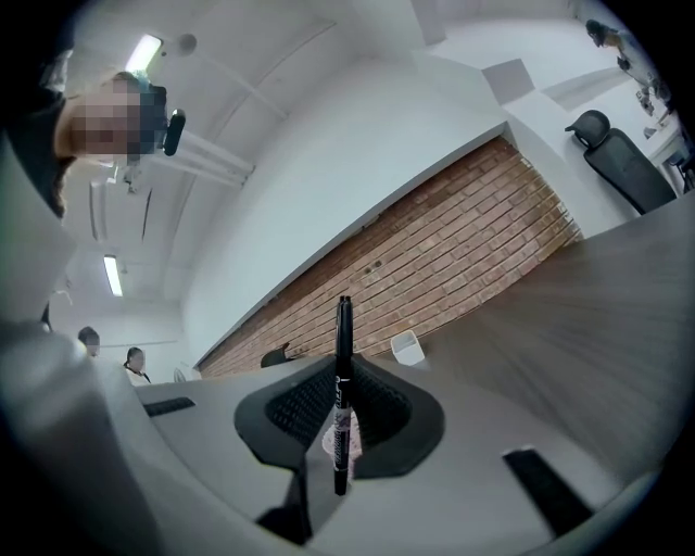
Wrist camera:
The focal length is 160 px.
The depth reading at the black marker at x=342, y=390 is 9.8cm.
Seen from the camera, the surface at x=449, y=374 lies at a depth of 32.0cm.
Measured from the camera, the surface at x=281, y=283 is 111.7cm away.
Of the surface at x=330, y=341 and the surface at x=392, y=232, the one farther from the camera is the surface at x=330, y=341.
